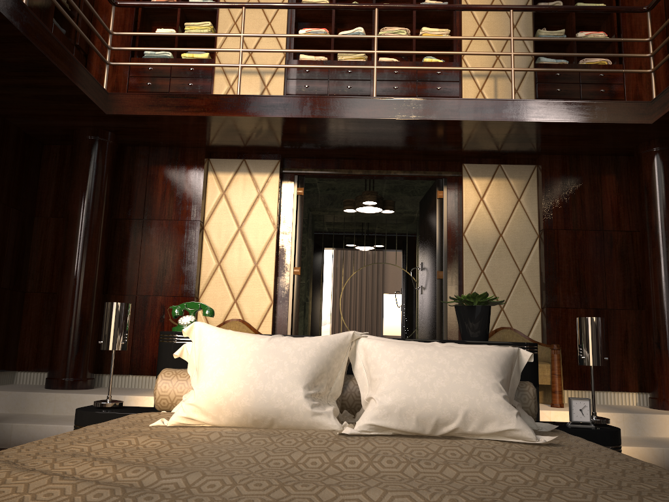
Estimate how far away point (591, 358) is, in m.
2.129
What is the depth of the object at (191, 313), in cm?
247.7
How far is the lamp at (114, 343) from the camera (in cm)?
221.4
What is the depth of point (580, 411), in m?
2.022
